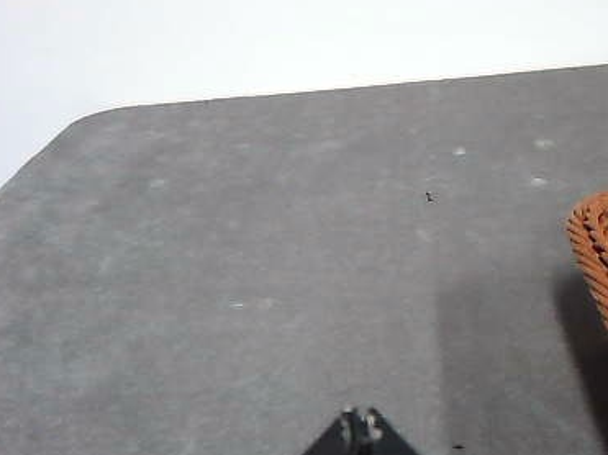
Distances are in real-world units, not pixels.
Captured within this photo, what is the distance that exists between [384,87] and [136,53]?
0.248 m

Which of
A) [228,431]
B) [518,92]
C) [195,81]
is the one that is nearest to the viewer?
[228,431]

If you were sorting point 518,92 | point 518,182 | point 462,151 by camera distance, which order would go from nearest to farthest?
point 518,182 → point 462,151 → point 518,92

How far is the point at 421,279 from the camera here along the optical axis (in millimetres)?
421

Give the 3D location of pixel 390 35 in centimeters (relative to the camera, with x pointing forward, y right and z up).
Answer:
(73.7, 8.5, 18.7)

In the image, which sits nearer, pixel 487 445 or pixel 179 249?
pixel 487 445

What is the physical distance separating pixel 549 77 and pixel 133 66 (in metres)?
0.411

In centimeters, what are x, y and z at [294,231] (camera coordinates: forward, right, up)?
(49.6, -0.6, -0.3)

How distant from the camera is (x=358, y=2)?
0.727m

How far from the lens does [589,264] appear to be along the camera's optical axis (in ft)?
0.961

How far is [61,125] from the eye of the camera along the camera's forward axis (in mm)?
799

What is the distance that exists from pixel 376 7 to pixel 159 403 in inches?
19.52

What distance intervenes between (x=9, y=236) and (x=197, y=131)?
0.240 metres

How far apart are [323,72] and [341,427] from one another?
0.662 meters

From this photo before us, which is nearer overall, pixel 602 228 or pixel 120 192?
pixel 602 228

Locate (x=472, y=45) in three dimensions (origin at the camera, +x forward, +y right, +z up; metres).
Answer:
(0.734, 0.165, 0.178)

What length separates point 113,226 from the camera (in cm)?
54.2

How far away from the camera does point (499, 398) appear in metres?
0.321

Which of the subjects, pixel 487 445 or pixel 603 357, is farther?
pixel 603 357

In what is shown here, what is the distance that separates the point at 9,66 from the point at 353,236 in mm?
472

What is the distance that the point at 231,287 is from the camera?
441mm

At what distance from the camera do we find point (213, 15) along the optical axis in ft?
2.443

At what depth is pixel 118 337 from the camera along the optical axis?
40.7 centimetres
